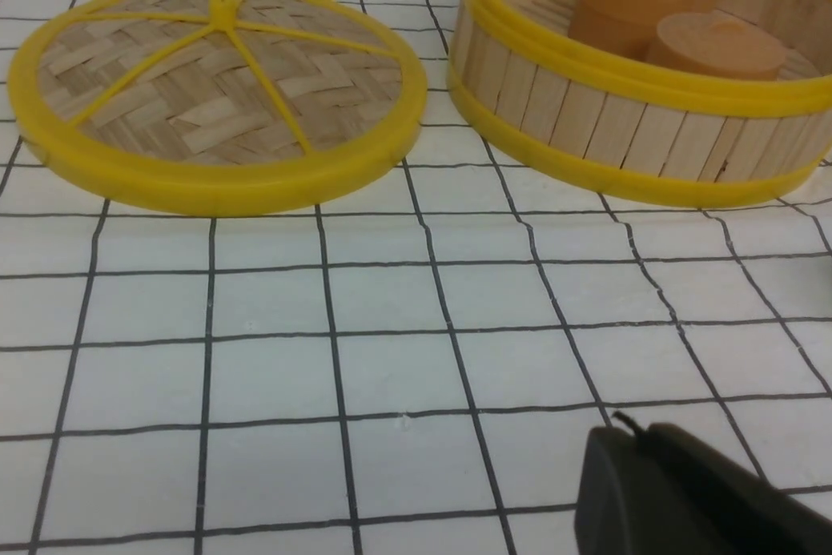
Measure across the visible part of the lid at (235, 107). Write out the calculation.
True size ≈ 20.2 cm
Endpoints: (15, 107), (422, 107)
Size in the image = 422 - 15 = 407 px
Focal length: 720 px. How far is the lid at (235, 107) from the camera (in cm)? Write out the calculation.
Distance from the camera = focal length · true size / size in the image = 720 · 20.2 / 407 = 35.7 cm
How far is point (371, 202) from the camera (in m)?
0.347
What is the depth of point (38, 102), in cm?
35.2
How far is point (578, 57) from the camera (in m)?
0.335
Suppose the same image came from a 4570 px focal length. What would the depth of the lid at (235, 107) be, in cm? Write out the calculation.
Distance from the camera = focal length · true size / size in the image = 4570 · 20.2 / 407 = 226.8 cm
